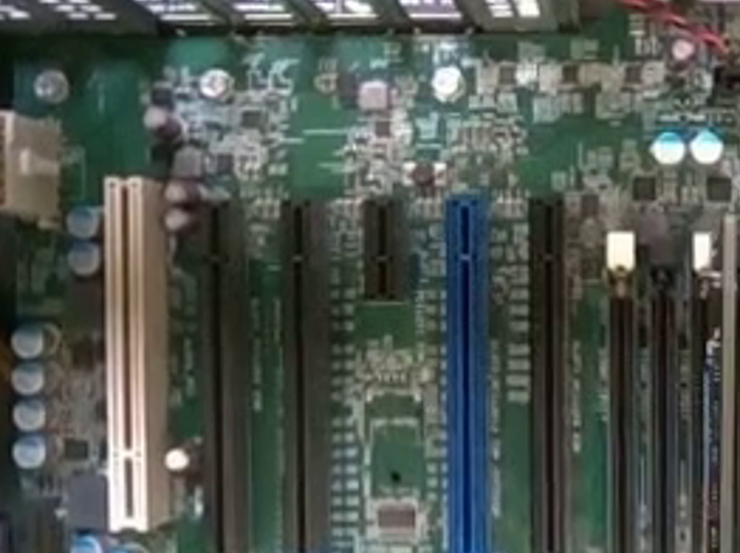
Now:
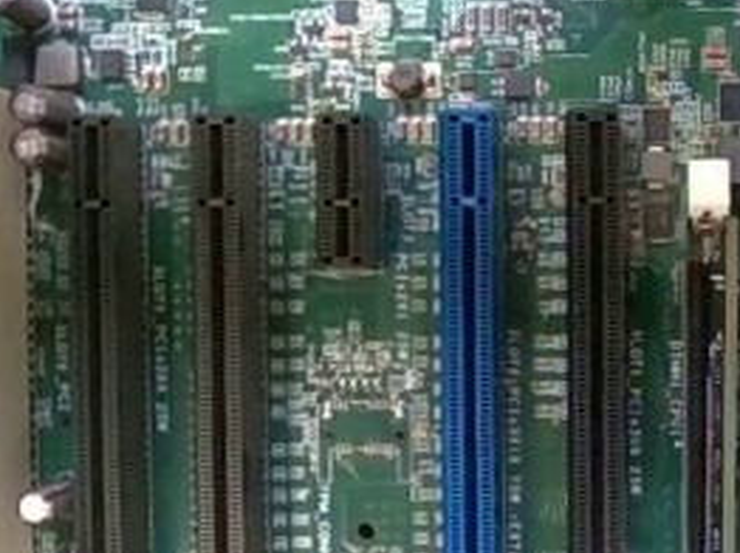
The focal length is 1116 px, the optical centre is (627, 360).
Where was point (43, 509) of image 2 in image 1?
[183, 461]
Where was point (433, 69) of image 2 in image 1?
[441, 167]
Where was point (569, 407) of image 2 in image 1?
[531, 393]
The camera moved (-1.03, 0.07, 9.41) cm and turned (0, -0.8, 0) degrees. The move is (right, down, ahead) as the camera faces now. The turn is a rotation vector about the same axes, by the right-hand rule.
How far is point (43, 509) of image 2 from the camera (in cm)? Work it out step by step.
In image 1: (183, 461)
Lens distortion: small
Without the rotation = (183, 461) rotated by (0, 0.8, 0) degrees = (201, 460)
Shift in x = 201 - 43 = 158 px
Pixels from centre = 201 - 627 = -426 px
Depth = (focal length * move right - pixels from centre * move ahead) / shift = (1116 * (-1.03) - (-426) * 9.41) / 158 = (-1149.48 - (-4008.66)) / 158 = 2859.18 / 158 = 18.1 cm
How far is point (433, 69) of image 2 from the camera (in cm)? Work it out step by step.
In image 1: (441, 167)
Lens distortion: small
Without the rotation = (441, 167) rotated by (0, 0.8, 0) degrees = (457, 167)
Shift in y = 167 - 69 = 98 px
Pixels from centre = 167 - 360 = -193 px
Depth = (focal length * move down - pixels from centre * move ahead) / shift = (1116 * 0.07 - (-193) * 9.41) / 98 = (78.12 - (-1816.13)) / 98 = 1894.25 / 98 = 19.3 cm
